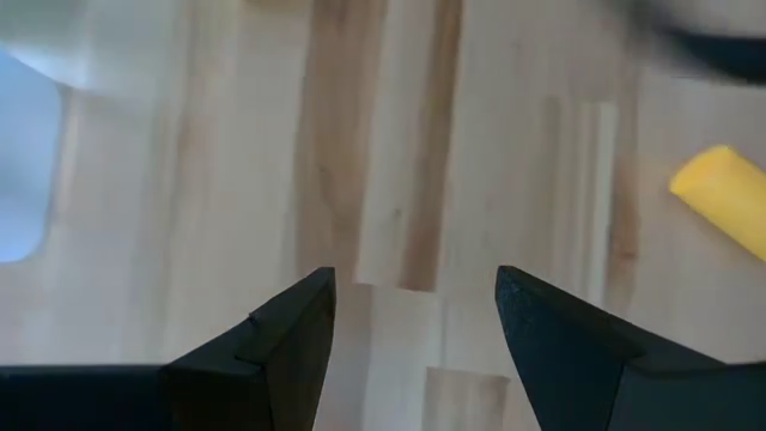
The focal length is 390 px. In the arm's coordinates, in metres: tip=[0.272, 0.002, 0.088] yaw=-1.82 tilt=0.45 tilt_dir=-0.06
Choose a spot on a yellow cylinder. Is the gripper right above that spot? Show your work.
Yellow cylinder: pixel (719, 183)
Spot straight below the gripper: (421, 271)
Error right in the image ≈ 0.139 m
Error up in the image ≈ 0.042 m
Image right, in the arm's axes = (cos(yaw), sin(yaw)) = (cos(-1.82), sin(-1.82)) = (-0.247, -0.969)
Image up, in the arm's axes = (-sin(yaw), cos(yaw)) = (0.969, -0.247)
Move = error right × image right + error up × image up = 0.139 × (-0.247, -0.969) + 0.042 × (0.969, -0.247) = (0.006, -0.145) m
Target = tip + move = (0.272, 0.002) + (0.006, -0.145) = (0.278, -0.143) m
Length of the move = √(0.006² + (-0.145)²) = 0.145 m
Lined up (within 0.02 m)? 0.145 ≥ 0.02, so no
